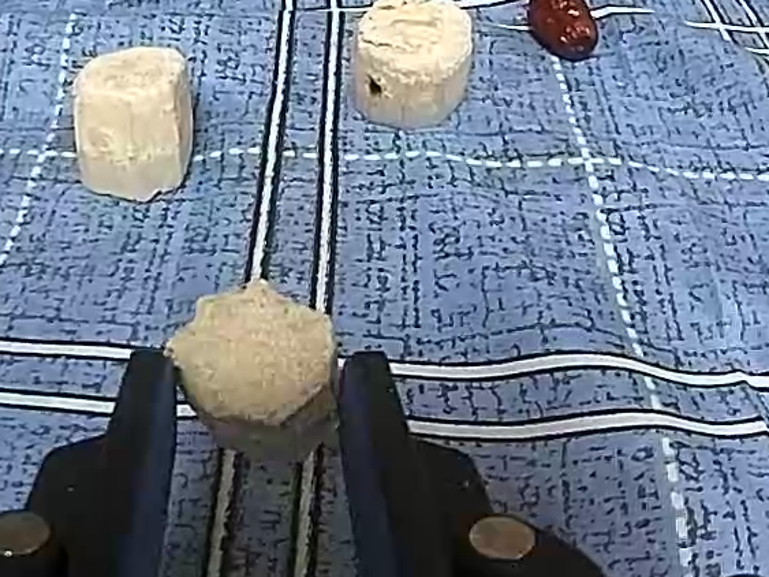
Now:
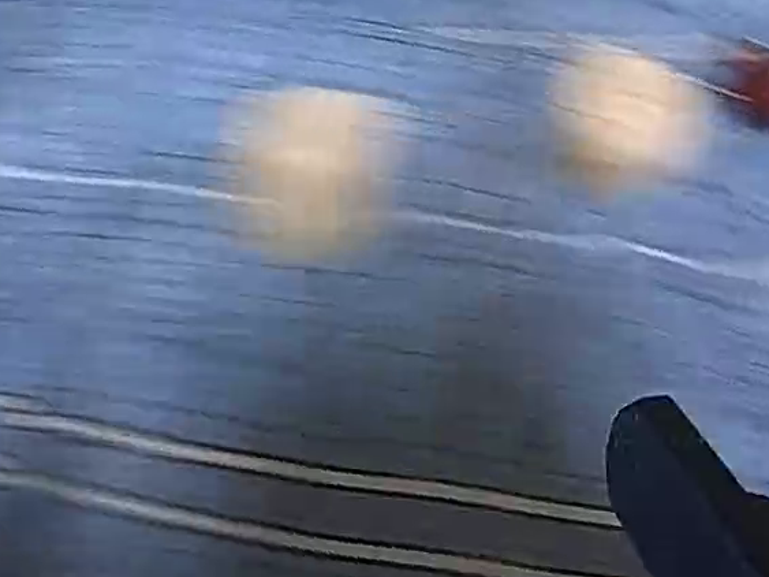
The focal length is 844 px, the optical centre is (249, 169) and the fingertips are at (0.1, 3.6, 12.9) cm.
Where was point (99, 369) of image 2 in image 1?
out of view
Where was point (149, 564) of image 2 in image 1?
out of view
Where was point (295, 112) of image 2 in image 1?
[115, 67]
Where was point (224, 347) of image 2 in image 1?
[65, 266]
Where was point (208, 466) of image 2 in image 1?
[50, 357]
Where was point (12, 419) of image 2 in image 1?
out of view
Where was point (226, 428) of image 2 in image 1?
[64, 327]
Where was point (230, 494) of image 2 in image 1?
[67, 376]
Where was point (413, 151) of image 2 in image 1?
[237, 102]
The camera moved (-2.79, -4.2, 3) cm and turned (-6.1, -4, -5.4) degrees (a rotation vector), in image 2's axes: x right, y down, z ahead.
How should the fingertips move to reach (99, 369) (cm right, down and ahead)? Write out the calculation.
In image 1: out of view, so can't triangulate
Depth by eye: about 18.3 cm
Right of the camera: about -3.4 cm
Down from the camera: about 4.5 cm
Offset = (right, down, depth) - fingertips = (-3.4, 4.5, 18.3) - (0.1, 3.6, 12.9) = (-3.5, 0.9, 5.4) cm
Between the fingers? no
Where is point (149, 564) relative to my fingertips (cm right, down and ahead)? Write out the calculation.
In image 1: out of view, so can't triangulate
Depth by eye: about 15.1 cm
Right of the camera: about -2.0 cm
Down from the camera: about 7.7 cm
Offset = (right, down, depth) - fingertips = (-2.0, 7.7, 15.1) - (0.1, 3.6, 12.9) = (-2.1, 4.1, 2.2) cm
Between the fingers? no
